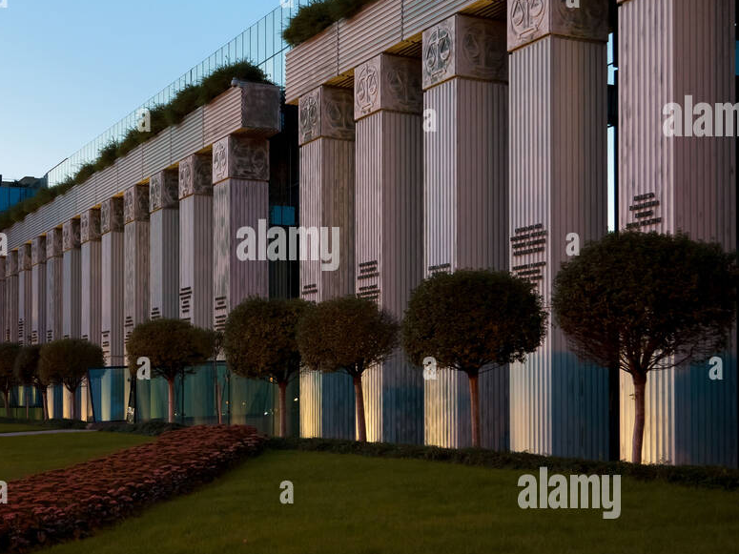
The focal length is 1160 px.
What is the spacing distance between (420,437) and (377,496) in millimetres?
15279

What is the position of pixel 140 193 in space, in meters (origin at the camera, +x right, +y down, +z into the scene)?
(-10.48, -3.85, 52.78)

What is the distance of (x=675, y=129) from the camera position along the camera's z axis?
22572 mm

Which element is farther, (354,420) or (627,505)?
(354,420)

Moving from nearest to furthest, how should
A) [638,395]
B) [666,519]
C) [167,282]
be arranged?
[666,519]
[638,395]
[167,282]

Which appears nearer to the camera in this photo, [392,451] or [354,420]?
[392,451]

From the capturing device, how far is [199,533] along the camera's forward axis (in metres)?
15.6

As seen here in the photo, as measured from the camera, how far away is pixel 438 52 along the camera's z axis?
30.7 m

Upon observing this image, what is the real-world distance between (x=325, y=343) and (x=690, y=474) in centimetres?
1278

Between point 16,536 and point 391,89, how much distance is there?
21.0m

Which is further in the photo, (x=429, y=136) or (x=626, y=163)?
(x=429, y=136)

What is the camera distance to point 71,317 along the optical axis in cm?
6194

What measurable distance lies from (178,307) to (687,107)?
29.3 m

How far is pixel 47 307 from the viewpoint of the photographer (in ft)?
222

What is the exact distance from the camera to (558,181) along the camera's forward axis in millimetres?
26226

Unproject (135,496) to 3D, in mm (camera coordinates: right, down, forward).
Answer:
(-3713, 3491, 18278)

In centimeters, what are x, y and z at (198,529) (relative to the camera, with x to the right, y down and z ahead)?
(-235, 349, 1591)

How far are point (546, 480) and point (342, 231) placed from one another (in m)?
19.9

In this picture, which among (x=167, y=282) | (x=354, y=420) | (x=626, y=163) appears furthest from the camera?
(x=167, y=282)

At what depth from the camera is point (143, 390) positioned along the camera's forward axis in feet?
154

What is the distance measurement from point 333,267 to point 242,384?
20.0ft

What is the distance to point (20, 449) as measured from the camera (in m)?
31.5

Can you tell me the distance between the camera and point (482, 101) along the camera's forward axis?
30.3 meters
